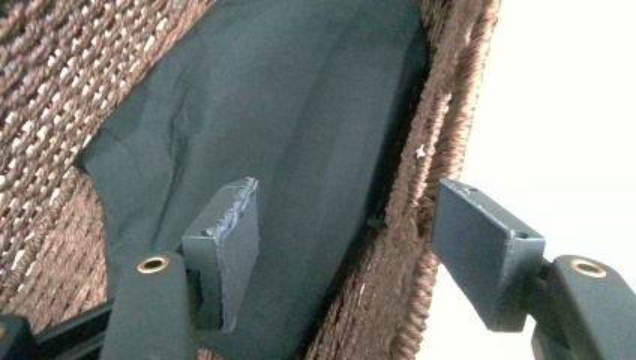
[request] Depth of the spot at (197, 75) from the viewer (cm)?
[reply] ~23.1 centimetres
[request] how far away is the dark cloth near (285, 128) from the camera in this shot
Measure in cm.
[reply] ~21.8 centimetres
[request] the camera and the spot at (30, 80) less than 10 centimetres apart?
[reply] no
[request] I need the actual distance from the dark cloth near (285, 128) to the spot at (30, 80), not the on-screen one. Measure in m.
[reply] ~0.165 metres
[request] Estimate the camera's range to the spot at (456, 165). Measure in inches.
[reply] ~5.2 inches
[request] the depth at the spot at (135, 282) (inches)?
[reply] ~2.4 inches
